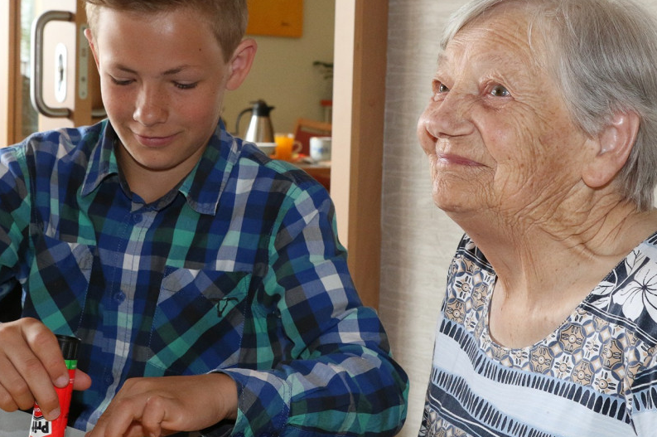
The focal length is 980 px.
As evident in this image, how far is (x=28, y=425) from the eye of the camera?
1.20 meters

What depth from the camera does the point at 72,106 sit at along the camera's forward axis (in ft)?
8.95

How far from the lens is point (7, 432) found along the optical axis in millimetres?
1175

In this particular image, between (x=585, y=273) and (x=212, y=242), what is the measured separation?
0.60 metres

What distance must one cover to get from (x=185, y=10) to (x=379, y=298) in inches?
49.5

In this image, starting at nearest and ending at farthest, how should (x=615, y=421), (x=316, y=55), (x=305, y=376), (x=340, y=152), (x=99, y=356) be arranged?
(x=615, y=421) → (x=305, y=376) → (x=99, y=356) → (x=340, y=152) → (x=316, y=55)

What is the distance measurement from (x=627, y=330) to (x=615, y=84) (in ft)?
0.92

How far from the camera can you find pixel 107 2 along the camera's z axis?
143cm

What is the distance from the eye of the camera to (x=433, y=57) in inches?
92.5

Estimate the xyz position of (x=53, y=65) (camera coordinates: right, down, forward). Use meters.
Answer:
(-0.77, -0.43, 2.76)

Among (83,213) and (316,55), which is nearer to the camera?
(83,213)

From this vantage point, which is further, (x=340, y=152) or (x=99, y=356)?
(x=340, y=152)

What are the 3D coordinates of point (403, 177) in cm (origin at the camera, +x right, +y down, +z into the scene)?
(19, -10, 244)

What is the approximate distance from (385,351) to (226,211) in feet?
1.15

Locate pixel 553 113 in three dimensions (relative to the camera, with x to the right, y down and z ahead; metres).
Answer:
(0.25, -0.12, 1.09)

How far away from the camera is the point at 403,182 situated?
2435 millimetres

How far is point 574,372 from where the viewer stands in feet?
3.38

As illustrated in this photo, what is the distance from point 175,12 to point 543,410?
761 millimetres

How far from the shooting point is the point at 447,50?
119 cm

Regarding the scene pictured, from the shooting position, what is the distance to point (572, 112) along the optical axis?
1.09 meters

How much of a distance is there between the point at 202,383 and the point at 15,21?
7.40 feet

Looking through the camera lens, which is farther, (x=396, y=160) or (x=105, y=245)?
(x=396, y=160)

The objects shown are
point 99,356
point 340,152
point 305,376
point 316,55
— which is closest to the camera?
point 305,376
